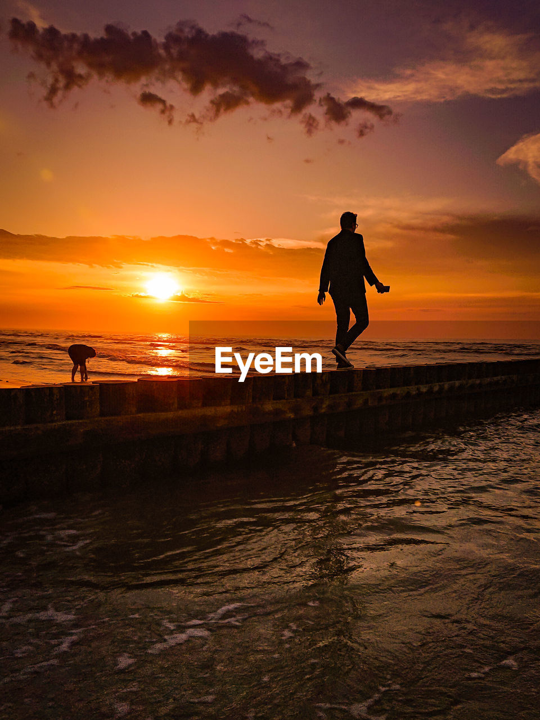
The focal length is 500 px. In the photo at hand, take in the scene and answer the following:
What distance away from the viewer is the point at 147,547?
3.55 m

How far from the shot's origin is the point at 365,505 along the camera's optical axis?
179 inches

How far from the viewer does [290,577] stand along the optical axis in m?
3.09

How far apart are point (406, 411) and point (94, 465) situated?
5718 millimetres

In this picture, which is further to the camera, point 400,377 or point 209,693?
point 400,377

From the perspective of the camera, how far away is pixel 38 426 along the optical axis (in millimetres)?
4219

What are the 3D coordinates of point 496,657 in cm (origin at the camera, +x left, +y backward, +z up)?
(-105, -233, -138)

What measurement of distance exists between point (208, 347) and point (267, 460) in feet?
109

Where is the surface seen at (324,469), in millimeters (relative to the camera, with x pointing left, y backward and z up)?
(-635, -5895, -1281)

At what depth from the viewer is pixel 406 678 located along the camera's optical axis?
7.14 feet

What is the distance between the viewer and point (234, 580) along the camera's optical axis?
305 cm

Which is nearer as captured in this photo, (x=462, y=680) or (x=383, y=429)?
(x=462, y=680)

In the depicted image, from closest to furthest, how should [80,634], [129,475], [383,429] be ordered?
1. [80,634]
2. [129,475]
3. [383,429]

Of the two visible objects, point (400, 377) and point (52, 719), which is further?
point (400, 377)

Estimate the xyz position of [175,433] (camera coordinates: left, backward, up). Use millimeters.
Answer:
(974, -5203, -764)

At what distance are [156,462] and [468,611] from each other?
3.31 metres

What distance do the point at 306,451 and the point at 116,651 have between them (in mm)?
4428

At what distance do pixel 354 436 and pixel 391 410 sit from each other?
1125 millimetres

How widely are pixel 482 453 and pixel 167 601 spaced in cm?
557

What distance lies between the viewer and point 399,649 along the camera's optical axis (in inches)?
93.3

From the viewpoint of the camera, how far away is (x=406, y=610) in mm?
2719

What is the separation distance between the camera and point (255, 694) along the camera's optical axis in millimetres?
2062

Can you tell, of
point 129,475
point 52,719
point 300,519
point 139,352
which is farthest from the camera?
point 139,352
